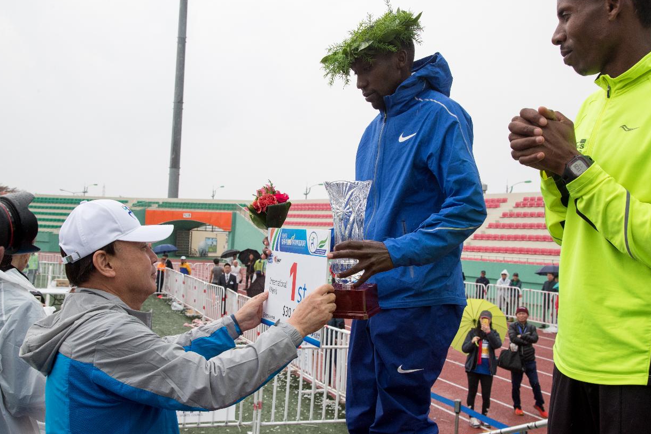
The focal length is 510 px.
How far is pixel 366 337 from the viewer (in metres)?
2.22

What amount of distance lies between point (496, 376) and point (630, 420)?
9811 millimetres

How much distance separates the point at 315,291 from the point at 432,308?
0.49 metres

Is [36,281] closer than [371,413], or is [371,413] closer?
[371,413]

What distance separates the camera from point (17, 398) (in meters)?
2.89

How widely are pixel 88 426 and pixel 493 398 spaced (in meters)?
8.38

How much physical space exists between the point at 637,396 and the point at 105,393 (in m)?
1.76

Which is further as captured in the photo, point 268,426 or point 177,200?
point 177,200

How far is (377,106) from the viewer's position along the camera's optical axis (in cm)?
240

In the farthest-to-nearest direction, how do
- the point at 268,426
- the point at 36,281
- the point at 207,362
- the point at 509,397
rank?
the point at 36,281, the point at 509,397, the point at 268,426, the point at 207,362

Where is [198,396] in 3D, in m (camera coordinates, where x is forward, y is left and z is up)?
(1.84, 0.46, -0.64)

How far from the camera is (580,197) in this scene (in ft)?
5.01

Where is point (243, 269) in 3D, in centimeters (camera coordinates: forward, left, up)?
(3187, 510, -324)

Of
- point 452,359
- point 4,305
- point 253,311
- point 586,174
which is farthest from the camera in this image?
point 452,359

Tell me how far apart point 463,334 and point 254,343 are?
6325 millimetres

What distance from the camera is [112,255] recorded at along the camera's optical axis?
7.12 feet

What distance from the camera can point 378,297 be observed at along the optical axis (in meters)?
2.09

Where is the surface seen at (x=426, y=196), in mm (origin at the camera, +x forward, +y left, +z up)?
(2150, -422, 84)

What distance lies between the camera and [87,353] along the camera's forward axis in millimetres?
1855

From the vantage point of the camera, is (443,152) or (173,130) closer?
(443,152)

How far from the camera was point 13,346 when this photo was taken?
2.96m

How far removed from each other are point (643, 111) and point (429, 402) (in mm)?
1337

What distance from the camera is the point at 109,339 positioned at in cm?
185
